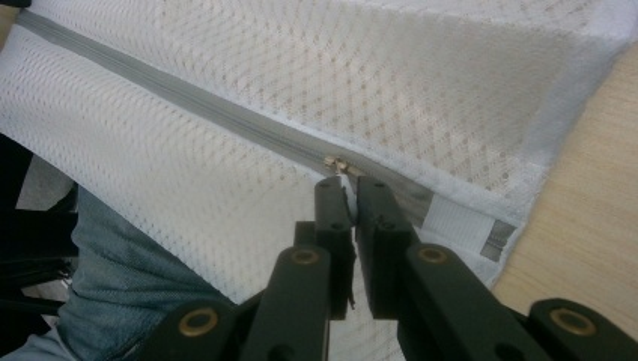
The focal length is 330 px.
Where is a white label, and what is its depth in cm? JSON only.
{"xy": [471, 229], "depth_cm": 13.2}
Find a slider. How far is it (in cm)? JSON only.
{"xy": [336, 163], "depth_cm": 15.4}
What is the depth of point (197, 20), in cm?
19.7
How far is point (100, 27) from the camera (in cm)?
23.4
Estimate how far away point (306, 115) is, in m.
0.17
